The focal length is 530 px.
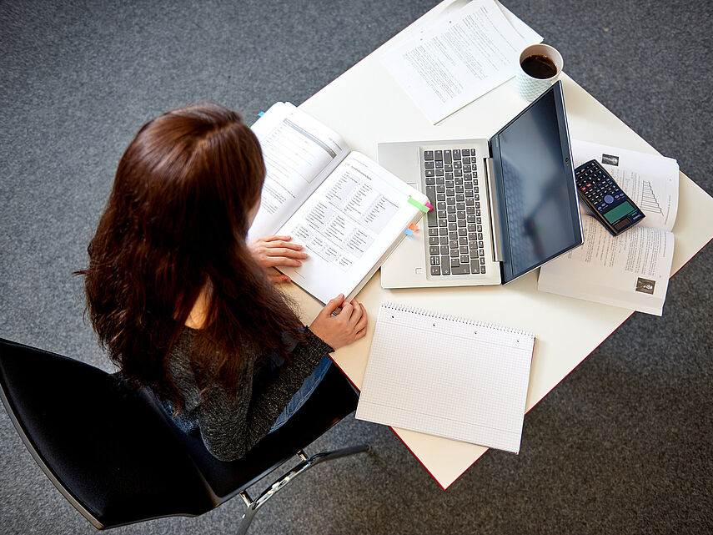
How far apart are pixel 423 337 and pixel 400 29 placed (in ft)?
4.52

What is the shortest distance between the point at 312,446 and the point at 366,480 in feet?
0.57

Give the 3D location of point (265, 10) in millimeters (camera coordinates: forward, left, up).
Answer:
(1939, 327, 927)

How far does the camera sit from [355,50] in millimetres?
1887

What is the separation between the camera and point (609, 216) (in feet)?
3.12

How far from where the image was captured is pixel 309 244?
98 centimetres

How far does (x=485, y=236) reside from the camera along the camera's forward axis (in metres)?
0.97

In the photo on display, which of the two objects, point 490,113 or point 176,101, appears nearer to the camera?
point 490,113

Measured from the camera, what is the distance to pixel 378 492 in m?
1.44

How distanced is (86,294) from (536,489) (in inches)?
47.9

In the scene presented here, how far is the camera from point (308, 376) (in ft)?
3.28

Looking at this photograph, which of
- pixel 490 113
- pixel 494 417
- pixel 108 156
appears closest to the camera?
pixel 494 417

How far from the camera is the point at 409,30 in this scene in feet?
3.80

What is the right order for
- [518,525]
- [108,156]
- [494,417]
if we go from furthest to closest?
[108,156]
[518,525]
[494,417]

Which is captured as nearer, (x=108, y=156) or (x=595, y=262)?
(x=595, y=262)

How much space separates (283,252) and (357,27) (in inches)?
50.1

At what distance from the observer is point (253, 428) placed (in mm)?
936

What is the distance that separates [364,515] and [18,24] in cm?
201

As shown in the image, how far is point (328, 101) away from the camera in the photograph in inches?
43.5

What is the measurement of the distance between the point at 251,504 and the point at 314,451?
365 millimetres

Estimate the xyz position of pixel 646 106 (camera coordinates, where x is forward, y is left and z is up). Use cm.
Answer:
(178, -98, 54)

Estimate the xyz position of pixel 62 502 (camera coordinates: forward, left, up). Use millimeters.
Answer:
(1456, 785, -628)
